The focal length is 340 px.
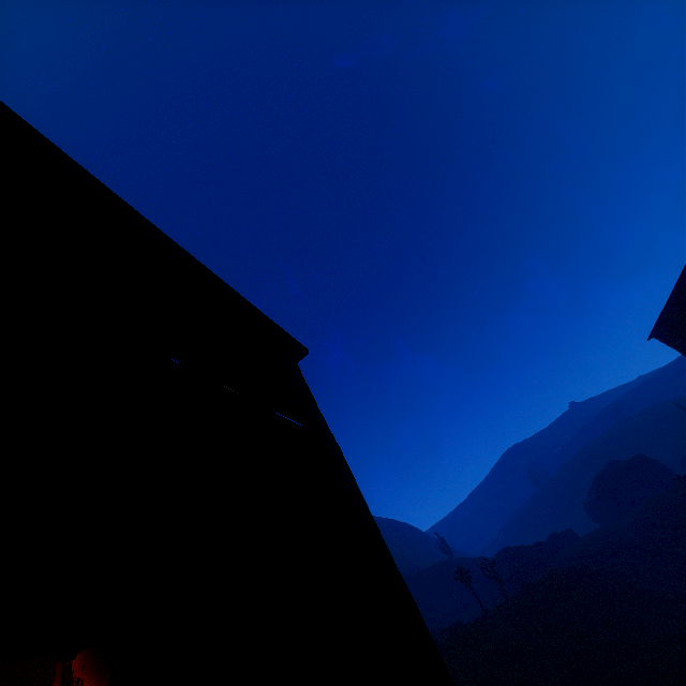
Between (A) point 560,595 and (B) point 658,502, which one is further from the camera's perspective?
(B) point 658,502

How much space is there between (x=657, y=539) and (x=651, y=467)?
14.0 metres

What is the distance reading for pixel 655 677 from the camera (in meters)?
15.5

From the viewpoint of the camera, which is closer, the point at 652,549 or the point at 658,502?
the point at 652,549

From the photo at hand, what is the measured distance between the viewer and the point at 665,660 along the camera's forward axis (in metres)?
16.0

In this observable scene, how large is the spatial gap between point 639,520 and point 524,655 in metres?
24.7

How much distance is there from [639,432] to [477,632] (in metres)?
57.8

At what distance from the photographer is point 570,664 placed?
17109 mm

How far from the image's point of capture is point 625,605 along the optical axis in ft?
68.9

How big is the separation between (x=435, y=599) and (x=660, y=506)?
26.8 meters

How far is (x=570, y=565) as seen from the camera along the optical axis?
31156 millimetres

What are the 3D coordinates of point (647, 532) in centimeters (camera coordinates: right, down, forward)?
(2795, 1734, 3144)

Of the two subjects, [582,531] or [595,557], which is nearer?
[595,557]

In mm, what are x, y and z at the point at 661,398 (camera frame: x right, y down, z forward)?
(70482, 12201, 75812)

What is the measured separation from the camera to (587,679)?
53.5 feet

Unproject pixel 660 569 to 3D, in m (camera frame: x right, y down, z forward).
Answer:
(25.70, 18.33, 27.73)

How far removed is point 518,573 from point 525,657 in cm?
2210

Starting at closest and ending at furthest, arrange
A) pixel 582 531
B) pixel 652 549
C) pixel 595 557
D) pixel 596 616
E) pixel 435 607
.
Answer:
pixel 596 616 < pixel 652 549 < pixel 595 557 < pixel 435 607 < pixel 582 531

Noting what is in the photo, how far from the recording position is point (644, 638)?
1805 cm

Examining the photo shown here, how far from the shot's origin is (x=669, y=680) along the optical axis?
49.3 feet

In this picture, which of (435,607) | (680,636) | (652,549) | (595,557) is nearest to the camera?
(680,636)

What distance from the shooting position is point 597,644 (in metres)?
18.2

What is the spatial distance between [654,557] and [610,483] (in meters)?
15.8
